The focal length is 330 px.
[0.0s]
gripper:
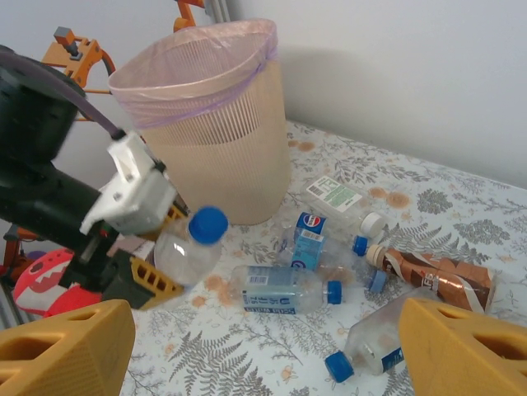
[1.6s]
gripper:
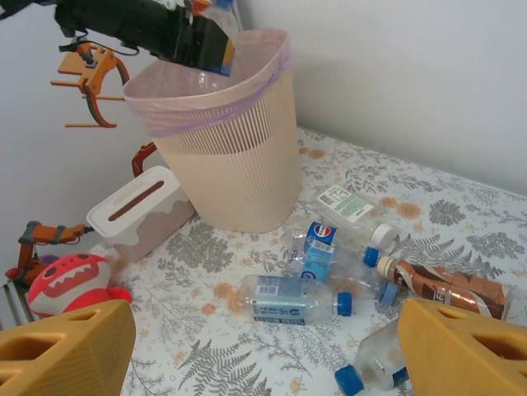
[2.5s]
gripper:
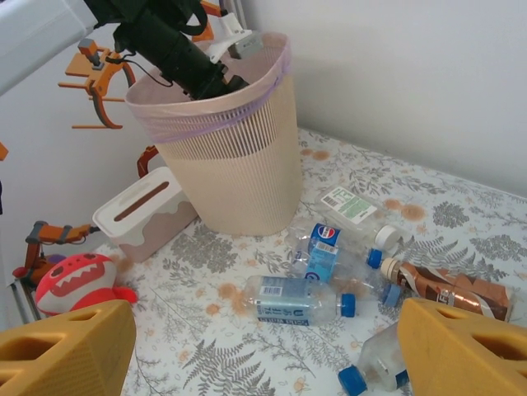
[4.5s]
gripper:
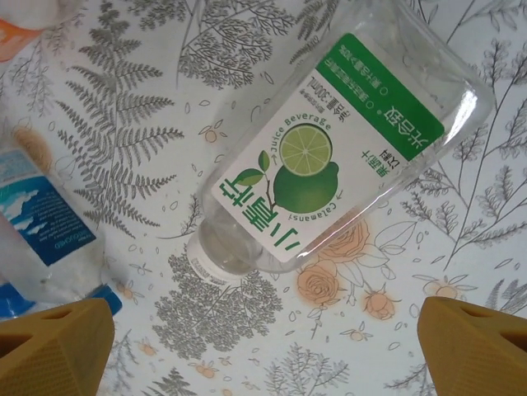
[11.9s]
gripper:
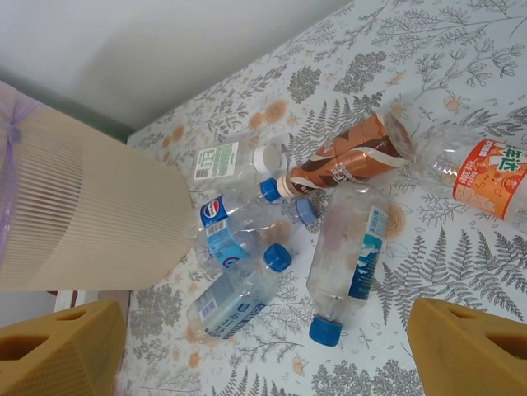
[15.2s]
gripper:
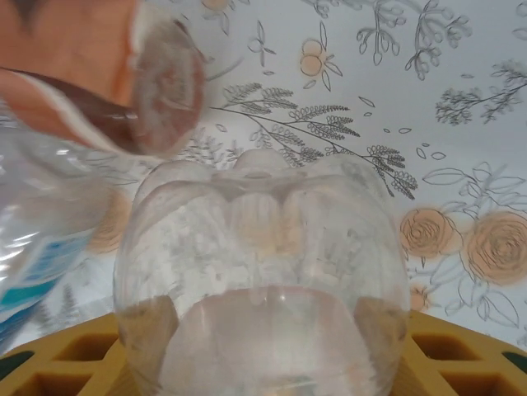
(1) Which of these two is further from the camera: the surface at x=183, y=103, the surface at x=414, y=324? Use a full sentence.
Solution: As for the surface at x=183, y=103 and the surface at x=414, y=324, the farther away is the surface at x=183, y=103.
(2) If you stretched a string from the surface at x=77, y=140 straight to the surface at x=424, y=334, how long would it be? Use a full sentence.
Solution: A straight line from the surface at x=77, y=140 to the surface at x=424, y=334 would be 127 mm long.
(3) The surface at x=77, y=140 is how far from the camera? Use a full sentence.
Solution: The distance from the camera to the surface at x=77, y=140 comes out to 121 mm.
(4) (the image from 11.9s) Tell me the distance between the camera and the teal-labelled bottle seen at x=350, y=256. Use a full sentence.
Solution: The estimated depth of the teal-labelled bottle seen at x=350, y=256 from the camera is 310 mm.
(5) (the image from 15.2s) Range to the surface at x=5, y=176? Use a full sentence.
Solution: Measured from the camera, the surface at x=5, y=176 is 133 mm away.
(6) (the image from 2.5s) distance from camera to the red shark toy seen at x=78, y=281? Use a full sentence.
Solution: The distance from the camera to the red shark toy seen at x=78, y=281 comes out to 534 mm.
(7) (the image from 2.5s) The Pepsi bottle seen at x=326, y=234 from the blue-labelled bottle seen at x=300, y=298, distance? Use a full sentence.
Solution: The straight-line distance between the Pepsi bottle seen at x=326, y=234 and the blue-labelled bottle seen at x=300, y=298 is 119 mm.
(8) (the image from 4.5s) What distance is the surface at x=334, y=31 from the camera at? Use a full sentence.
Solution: From where the picture was taken, the surface at x=334, y=31 is about 154 mm away.
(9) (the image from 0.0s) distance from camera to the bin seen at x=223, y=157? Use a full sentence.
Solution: Relative to the camera, the bin seen at x=223, y=157 sits at a depth of 497 mm.
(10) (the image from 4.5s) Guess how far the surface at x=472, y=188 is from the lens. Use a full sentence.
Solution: The depth of the surface at x=472, y=188 is 159 mm.
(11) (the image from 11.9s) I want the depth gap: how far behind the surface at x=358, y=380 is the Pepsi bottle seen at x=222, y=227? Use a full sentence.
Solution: Along the optical axis, the Pepsi bottle seen at x=222, y=227 is offset behind the surface at x=358, y=380 by 79 mm.
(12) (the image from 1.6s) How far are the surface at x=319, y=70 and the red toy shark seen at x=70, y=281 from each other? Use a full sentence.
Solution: Measured in 3D, the distance from the surface at x=319, y=70 to the red toy shark seen at x=70, y=281 is 683 mm.
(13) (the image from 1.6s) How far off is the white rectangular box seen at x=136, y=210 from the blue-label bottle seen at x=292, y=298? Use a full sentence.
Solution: The actual distance between the blue-label bottle seen at x=292, y=298 and the white rectangular box seen at x=136, y=210 is close to 351 mm.
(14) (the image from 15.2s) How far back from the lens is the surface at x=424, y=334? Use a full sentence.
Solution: The picture puts the surface at x=424, y=334 at a depth of 70 mm.
